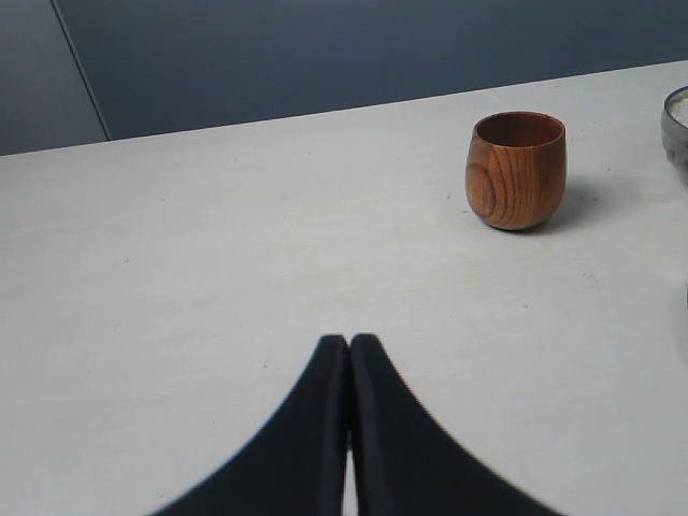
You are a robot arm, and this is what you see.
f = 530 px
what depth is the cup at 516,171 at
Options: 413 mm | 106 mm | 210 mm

413 mm

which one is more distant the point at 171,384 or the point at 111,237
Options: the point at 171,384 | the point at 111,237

the point at 111,237

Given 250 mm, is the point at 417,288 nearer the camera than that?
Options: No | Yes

No

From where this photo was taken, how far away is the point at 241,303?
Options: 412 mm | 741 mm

412 mm

